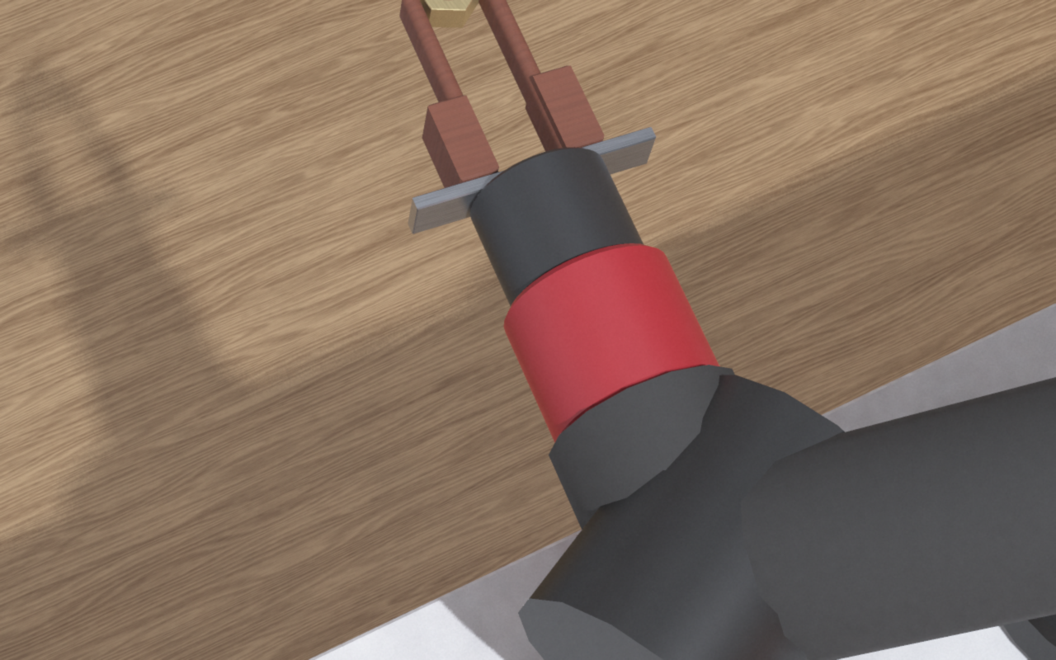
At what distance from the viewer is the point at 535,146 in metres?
2.156

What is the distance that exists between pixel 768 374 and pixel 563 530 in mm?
231

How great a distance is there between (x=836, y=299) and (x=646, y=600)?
126.4 cm

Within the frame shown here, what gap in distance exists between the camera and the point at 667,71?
2.194 m

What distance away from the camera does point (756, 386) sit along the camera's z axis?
88.8cm

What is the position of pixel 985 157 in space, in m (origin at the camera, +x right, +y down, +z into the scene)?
(0.418, -0.158, 2.148)

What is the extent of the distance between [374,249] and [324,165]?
0.101 m

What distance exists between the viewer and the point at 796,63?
2.198 metres

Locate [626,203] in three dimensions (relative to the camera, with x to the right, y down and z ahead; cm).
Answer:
(8.9, -11.5, 212.7)

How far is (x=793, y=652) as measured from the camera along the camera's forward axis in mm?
858

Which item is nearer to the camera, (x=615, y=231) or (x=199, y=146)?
(x=615, y=231)

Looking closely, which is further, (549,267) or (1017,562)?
(549,267)

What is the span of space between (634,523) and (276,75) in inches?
54.82

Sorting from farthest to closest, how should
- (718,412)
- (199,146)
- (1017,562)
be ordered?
(199,146) → (718,412) → (1017,562)

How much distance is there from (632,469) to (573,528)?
110.2 cm

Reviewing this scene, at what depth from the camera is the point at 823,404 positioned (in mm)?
2031

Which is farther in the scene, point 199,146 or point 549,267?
point 199,146

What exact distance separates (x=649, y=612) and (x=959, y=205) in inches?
53.03

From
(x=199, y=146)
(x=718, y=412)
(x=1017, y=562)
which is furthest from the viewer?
(x=199, y=146)

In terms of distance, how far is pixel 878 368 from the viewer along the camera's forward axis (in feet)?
6.716

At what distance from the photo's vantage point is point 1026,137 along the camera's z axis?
2.158 meters

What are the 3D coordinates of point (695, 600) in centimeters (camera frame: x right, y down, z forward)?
(6.0, 9.7, 84.2)

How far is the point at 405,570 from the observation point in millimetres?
1961
